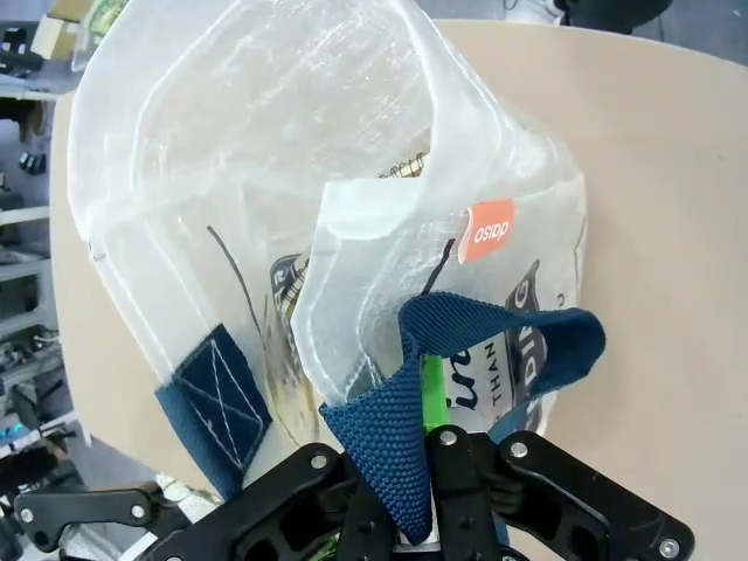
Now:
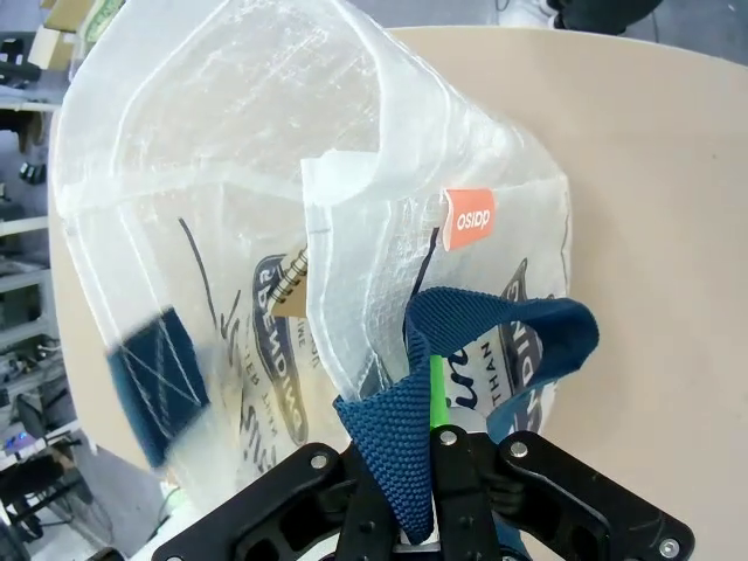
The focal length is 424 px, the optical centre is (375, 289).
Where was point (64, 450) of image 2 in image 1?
[59, 442]
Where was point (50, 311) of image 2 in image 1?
[48, 302]
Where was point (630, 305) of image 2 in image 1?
[636, 301]
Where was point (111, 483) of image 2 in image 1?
[105, 475]
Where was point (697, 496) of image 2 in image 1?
[697, 494]
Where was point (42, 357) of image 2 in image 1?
[38, 347]
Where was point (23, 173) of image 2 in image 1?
[23, 163]
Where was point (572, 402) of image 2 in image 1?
[576, 397]
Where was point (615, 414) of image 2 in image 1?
[619, 410]
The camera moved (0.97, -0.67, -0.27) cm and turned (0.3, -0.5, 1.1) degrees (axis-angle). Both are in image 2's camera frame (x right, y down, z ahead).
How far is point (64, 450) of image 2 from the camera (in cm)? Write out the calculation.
Match in image 1: (59, 442)
Lens distortion: too large to triangulate
Depth ≈ 207.5 cm
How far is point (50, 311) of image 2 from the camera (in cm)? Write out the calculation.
Match in image 1: (48, 302)
Lens distortion: too large to triangulate
Depth ≈ 182.8 cm
